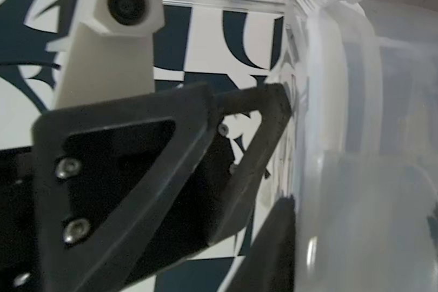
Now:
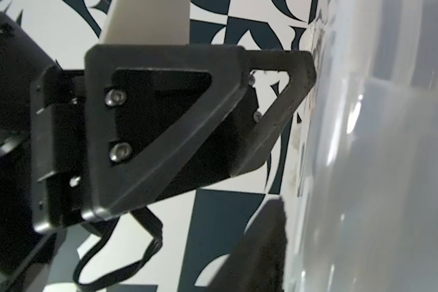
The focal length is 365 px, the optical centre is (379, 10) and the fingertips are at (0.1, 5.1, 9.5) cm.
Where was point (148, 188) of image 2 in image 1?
[113, 268]
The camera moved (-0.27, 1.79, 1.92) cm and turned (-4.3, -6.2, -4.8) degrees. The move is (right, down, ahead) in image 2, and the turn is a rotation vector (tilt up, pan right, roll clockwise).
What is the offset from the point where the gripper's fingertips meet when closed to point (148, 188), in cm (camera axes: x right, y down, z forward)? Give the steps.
In image 1: (113, 268)
Lens distortion: small, but non-square pixels can throw off triangulation
Depth ≈ 14.0 cm
Right of the camera ≈ -8.8 cm
Down from the camera ≈ 6.4 cm
Offset = (right, down, depth) - fingertips = (-8.8, 6.4, 14.0) - (0.1, 5.1, 9.5) = (-8.9, 1.3, 4.5) cm
Would the fingertips close on that exact spot? no
